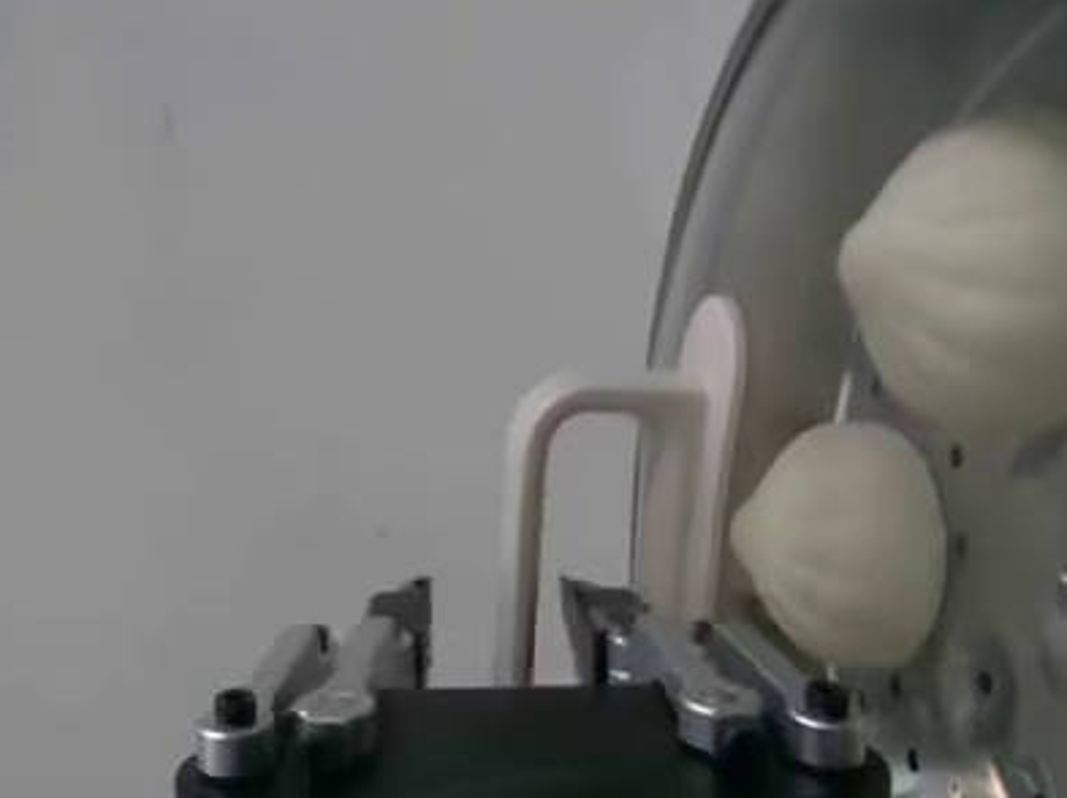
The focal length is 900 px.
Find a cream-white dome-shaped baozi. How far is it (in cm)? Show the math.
Location: (1000, 251)
Opposite edges: (952, 129), (1064, 423)
Size in pixels = √((1064 − 952)² + (423 − 129)²) = 315 px
Real size ≈ 7.4 cm
Distance from the camera = focal length × real size ÷ size in pixels = 900 × 7.4 ÷ 315 = 21.1 cm
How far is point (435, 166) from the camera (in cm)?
50.5
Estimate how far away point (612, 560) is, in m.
0.53
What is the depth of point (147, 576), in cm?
53.4
